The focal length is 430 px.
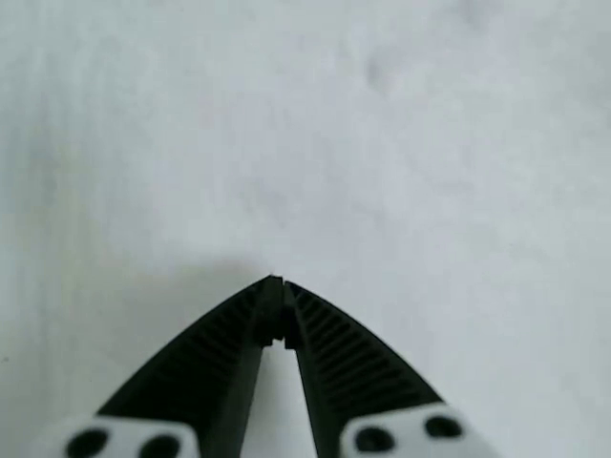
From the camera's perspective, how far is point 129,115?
0.158 m

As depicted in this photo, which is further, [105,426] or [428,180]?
[428,180]

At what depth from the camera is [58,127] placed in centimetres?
16.0

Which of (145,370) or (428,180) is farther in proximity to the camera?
(428,180)

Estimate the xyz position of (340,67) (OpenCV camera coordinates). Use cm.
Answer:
(1.2, -5.7, 15.3)

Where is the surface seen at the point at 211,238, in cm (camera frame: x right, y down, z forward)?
(-3.3, 0.3, 14.9)

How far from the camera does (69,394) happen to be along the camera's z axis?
0.147 m

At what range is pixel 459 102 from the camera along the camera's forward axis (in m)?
0.148

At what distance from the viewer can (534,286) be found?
138 mm

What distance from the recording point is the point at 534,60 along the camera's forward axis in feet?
0.481

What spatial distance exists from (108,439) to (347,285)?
8.6cm

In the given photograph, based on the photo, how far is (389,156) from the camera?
0.484ft

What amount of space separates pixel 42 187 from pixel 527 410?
181 mm

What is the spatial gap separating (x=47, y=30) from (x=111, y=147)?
0.055m

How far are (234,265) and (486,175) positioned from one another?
90 mm

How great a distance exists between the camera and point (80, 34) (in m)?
0.164

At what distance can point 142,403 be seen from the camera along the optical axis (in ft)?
0.275

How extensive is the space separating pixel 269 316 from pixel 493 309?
0.237 ft

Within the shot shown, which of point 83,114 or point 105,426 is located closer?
point 105,426

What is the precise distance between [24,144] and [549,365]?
0.646ft

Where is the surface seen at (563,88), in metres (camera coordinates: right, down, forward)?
(0.086, -0.047, 0.145)
